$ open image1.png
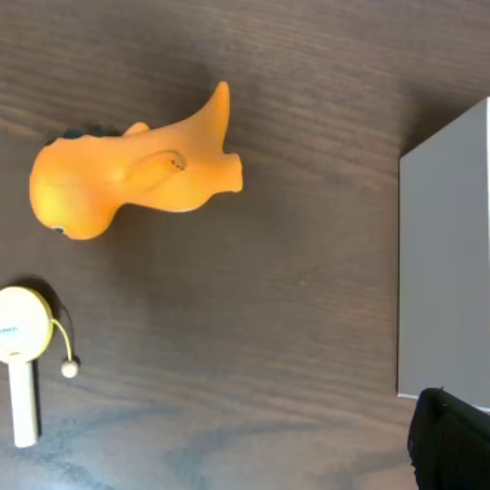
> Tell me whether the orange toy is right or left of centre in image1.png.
left
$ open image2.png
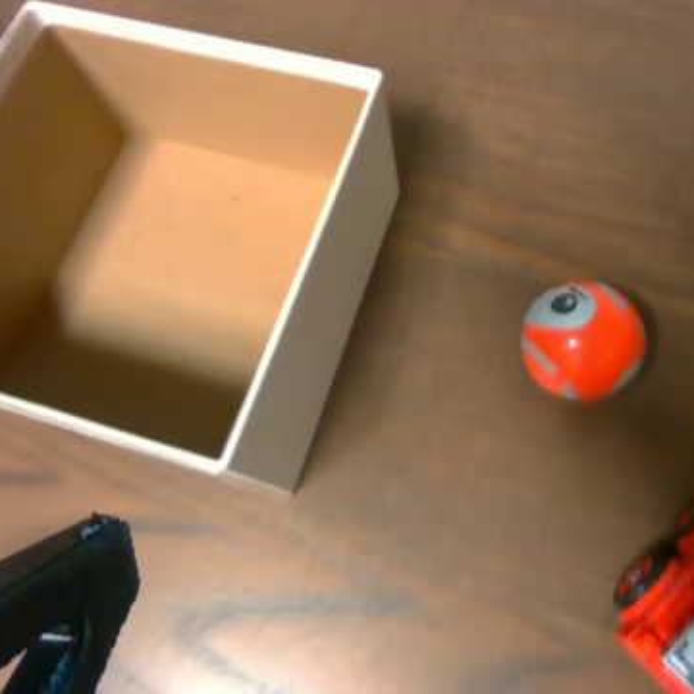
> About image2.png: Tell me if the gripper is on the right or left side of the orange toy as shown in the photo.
left
